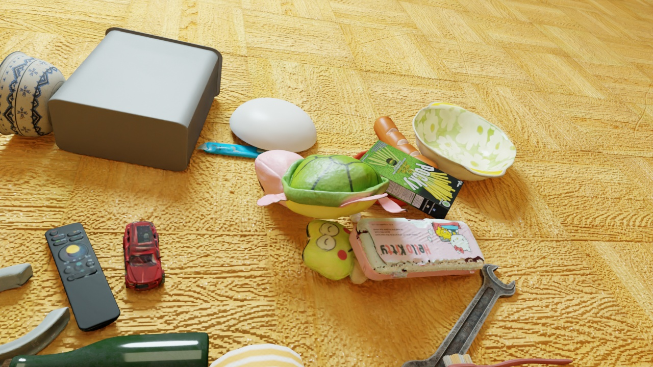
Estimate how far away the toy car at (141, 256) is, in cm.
54.1
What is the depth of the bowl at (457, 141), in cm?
83.9
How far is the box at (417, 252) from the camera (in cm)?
60.8
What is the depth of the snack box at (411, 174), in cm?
70.5
